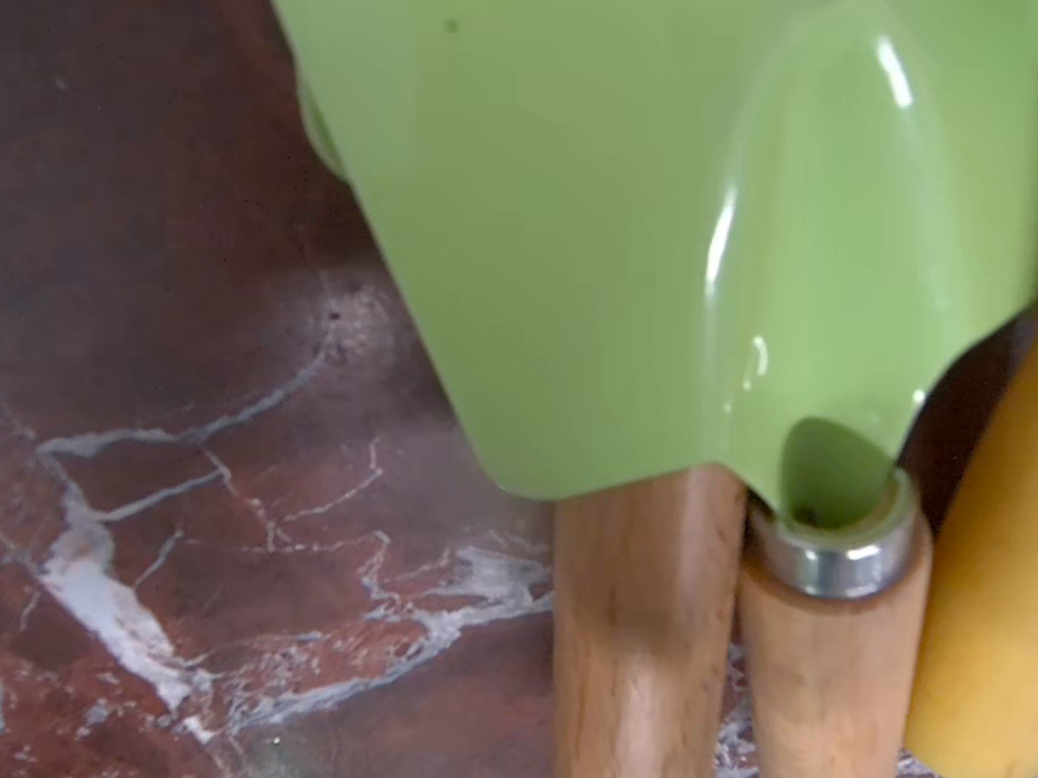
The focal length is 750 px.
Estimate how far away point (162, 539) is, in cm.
10.6
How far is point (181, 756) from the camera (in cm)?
13.5
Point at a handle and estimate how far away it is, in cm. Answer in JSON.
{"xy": [645, 542], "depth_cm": 7.9}
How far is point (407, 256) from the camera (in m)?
0.064
